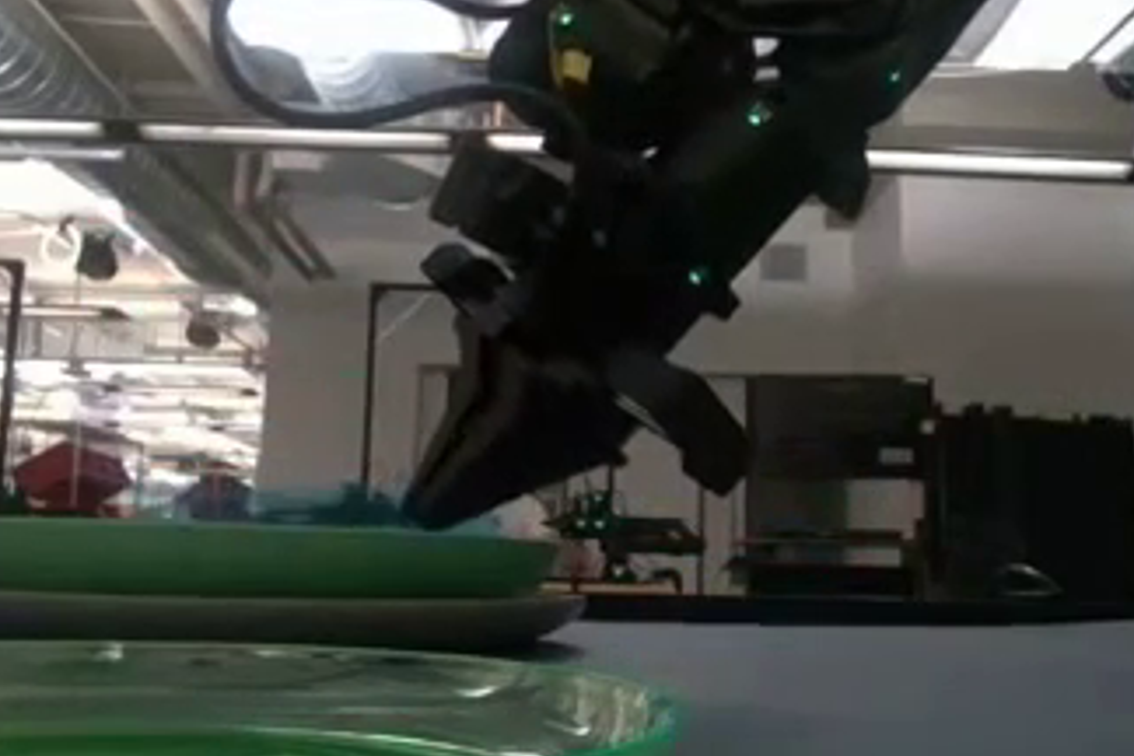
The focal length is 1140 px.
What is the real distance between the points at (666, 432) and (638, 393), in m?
0.016
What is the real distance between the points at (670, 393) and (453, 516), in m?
0.117
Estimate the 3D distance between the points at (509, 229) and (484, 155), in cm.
2.8
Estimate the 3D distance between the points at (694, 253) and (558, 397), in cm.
7.7
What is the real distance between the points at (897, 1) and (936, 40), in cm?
3.2
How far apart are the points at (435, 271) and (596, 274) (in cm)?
9.8
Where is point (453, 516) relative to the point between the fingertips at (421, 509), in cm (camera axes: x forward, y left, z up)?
-0.4, -1.3, -0.2
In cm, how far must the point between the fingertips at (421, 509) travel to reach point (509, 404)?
5.6
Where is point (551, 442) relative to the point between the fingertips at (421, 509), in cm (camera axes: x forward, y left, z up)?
-0.4, -5.0, 2.6
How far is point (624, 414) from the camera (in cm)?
41.9
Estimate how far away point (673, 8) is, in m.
0.457
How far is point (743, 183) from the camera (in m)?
0.426
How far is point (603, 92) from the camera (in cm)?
44.3
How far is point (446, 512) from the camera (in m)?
0.433
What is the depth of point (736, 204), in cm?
42.7
